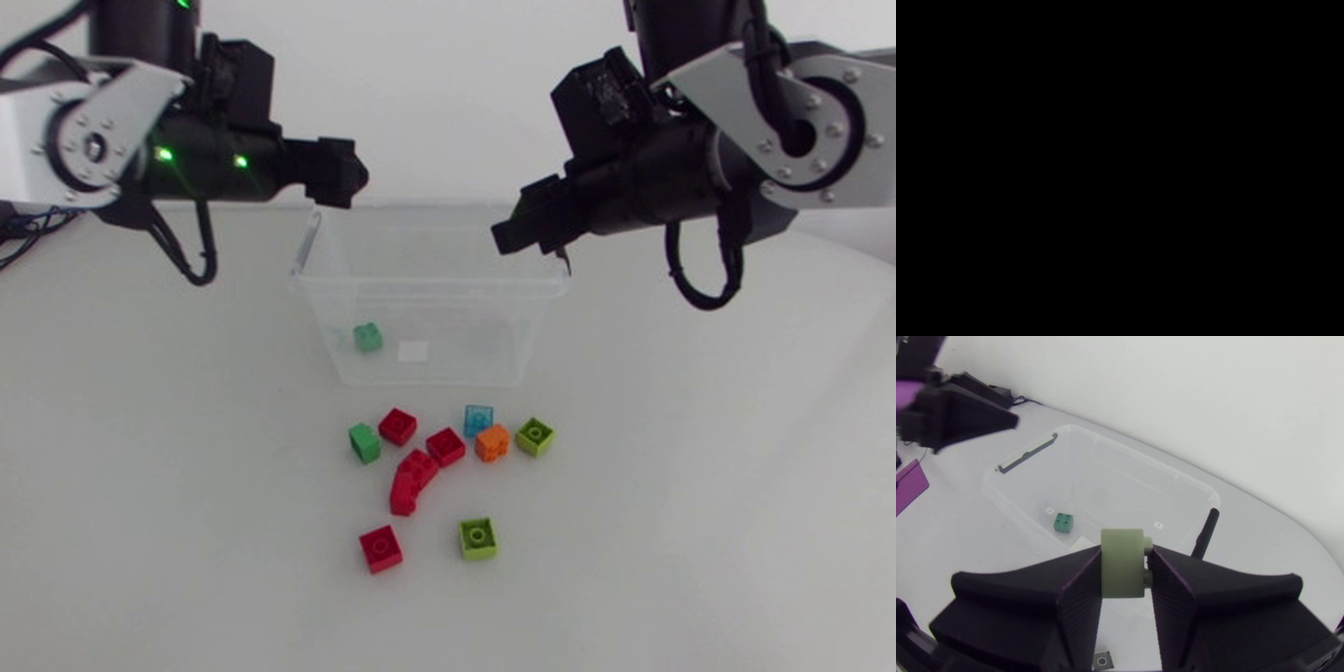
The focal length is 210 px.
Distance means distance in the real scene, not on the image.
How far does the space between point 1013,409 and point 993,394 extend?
2.340 feet

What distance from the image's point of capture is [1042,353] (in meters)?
0.63

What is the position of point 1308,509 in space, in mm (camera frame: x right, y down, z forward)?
(569, 25, 458)

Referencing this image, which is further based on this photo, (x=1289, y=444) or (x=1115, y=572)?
(x=1289, y=444)

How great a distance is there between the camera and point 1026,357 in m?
0.68

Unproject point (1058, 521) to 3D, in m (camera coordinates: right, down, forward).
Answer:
(-0.120, 0.034, 0.398)

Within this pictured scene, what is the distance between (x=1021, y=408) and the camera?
77.0cm

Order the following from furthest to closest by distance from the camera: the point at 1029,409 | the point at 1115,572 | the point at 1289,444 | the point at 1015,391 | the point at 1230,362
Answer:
the point at 1015,391, the point at 1029,409, the point at 1289,444, the point at 1230,362, the point at 1115,572

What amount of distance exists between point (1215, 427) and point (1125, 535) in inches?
20.57

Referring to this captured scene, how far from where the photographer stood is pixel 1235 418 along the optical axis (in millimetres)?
457

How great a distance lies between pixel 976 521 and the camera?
15.46 inches

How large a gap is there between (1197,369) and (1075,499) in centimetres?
43.5

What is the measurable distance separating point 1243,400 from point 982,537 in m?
0.68

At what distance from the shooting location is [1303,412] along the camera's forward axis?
331mm

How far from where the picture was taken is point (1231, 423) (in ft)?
1.55

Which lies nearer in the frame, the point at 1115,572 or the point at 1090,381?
the point at 1115,572

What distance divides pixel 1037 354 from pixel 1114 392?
398mm

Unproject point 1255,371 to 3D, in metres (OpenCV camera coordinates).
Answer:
(0.316, -0.309, 0.348)

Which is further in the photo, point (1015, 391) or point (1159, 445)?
point (1015, 391)

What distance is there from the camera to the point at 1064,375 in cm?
65.2

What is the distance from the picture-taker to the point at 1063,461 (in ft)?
1.23

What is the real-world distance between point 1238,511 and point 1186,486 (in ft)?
1.00

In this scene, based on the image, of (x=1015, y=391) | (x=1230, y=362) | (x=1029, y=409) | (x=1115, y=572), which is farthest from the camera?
(x=1015, y=391)
